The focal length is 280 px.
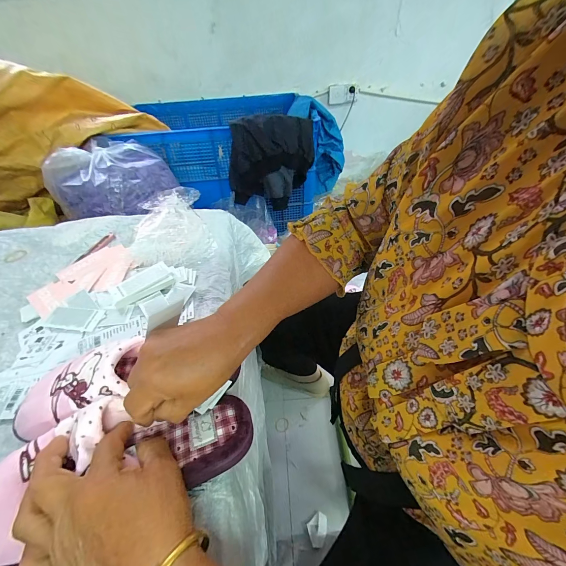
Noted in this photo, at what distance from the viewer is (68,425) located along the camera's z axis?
0.882 feet

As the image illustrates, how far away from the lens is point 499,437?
0.167 meters

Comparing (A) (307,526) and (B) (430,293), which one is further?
(A) (307,526)

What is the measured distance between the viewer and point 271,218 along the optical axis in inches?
53.86

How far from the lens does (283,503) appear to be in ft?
2.207

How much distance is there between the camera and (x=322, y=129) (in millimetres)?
1339

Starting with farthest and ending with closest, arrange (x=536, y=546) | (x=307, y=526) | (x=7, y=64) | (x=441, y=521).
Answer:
1. (x=7, y=64)
2. (x=307, y=526)
3. (x=441, y=521)
4. (x=536, y=546)

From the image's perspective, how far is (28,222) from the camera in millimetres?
981

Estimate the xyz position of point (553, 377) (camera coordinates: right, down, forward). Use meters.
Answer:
(0.127, 0.044, 0.131)

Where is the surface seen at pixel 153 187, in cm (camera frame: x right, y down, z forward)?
(-47.0, -34.8, 101.8)

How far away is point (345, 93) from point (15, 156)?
1.561 m

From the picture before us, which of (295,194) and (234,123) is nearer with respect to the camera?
(234,123)

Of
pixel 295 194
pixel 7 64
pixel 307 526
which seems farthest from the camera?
pixel 295 194

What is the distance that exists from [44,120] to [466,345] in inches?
56.21

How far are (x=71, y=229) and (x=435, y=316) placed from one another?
0.701 meters

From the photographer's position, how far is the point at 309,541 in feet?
2.030

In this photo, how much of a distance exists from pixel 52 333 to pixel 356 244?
451 mm

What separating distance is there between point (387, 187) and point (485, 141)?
92 millimetres

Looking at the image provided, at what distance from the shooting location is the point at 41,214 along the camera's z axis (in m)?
1.008

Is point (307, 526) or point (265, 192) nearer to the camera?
point (307, 526)

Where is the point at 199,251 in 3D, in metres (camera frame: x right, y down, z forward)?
(-0.159, -0.061, 0.533)

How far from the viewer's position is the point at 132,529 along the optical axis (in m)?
0.189

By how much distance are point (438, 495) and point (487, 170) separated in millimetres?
223
